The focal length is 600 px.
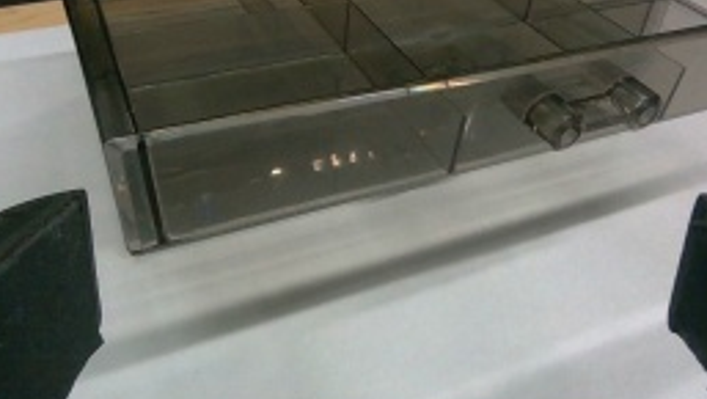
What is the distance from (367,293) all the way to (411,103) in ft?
0.310

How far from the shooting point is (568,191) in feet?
0.857

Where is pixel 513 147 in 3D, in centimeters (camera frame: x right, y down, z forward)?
(4.1, -1.4, 15.6)

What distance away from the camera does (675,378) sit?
19.1 cm

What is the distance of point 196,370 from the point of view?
184 millimetres

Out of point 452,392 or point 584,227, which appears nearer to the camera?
point 452,392

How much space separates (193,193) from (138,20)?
7.3 centimetres

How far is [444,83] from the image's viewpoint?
0.441ft

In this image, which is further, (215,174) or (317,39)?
(317,39)

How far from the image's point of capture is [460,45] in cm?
21.9

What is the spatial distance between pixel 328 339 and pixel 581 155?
0.517ft

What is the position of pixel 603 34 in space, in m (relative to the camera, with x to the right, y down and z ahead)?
(0.102, -0.067, 0.247)

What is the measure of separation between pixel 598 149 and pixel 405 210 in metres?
0.105

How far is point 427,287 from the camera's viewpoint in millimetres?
215

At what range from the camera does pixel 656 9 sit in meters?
0.250

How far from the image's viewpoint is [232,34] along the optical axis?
18.3 cm

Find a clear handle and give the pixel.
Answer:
(590, 108)

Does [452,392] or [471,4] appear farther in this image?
[471,4]
